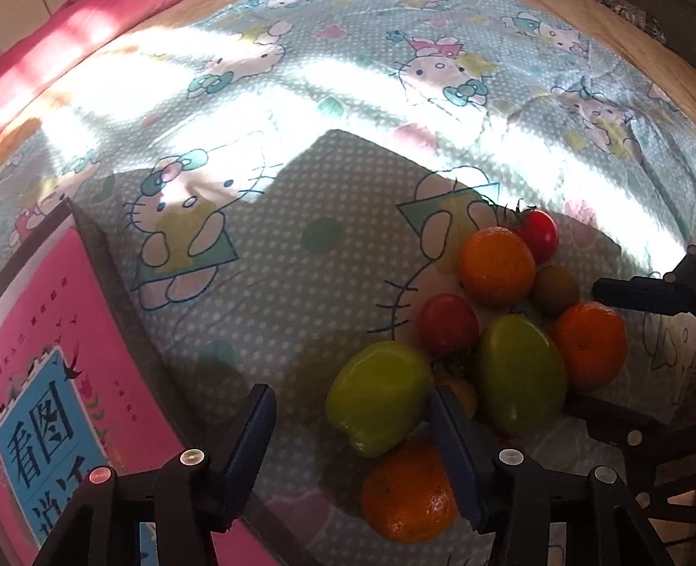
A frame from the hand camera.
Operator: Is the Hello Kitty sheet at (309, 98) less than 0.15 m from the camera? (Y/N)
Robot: N
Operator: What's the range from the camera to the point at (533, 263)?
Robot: 0.145 m
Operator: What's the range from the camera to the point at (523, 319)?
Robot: 0.127 m
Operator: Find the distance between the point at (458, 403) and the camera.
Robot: 0.099 m
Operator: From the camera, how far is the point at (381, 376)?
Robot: 0.116 m
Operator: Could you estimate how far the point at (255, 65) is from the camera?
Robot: 0.236 m
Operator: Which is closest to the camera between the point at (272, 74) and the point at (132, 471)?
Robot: the point at (132, 471)
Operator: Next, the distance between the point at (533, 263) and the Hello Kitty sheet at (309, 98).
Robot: 0.183 m
